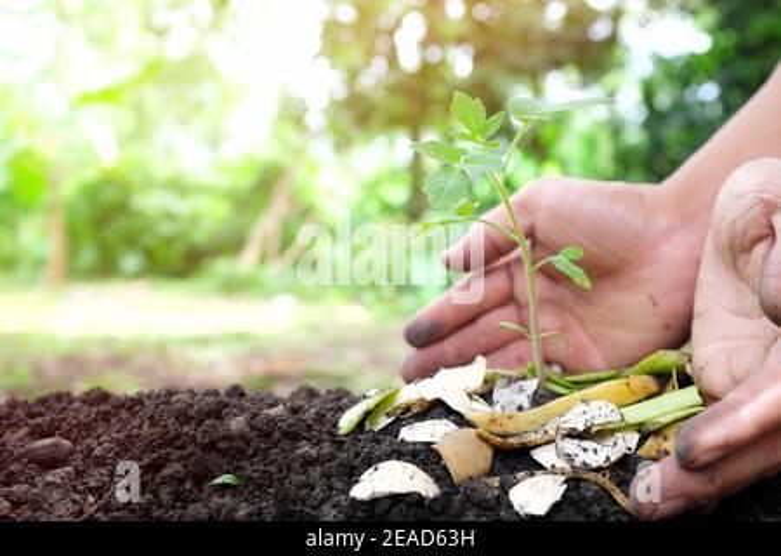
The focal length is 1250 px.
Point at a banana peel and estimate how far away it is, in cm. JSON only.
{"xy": [564, 405], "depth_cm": 68.6}
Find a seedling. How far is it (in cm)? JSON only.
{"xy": [493, 169], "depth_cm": 64.9}
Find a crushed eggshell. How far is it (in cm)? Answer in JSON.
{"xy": [393, 482], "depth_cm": 60.3}
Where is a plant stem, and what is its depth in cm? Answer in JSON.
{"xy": [525, 259], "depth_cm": 71.8}
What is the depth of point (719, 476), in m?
0.585
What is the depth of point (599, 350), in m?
0.890
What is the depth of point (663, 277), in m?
0.870
